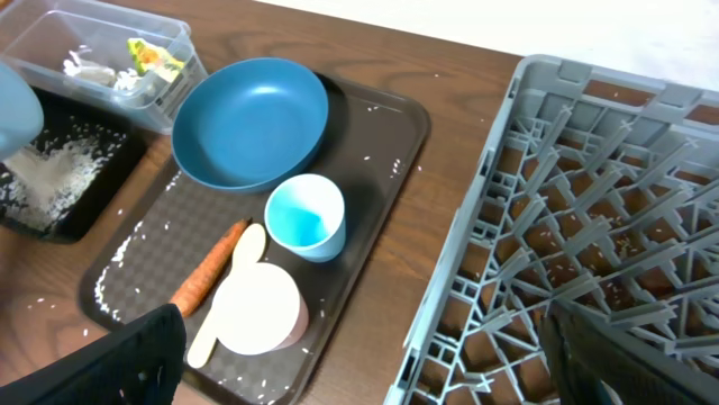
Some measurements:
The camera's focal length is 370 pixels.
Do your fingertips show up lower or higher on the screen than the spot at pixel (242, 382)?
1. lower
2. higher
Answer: 2
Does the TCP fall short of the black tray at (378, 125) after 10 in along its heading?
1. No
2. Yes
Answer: 2
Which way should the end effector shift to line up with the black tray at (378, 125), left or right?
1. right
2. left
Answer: 1
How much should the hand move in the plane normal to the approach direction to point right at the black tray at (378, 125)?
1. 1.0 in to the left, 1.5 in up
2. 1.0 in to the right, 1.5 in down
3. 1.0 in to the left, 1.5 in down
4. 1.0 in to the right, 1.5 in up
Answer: 2
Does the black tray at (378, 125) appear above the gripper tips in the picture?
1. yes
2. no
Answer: 1
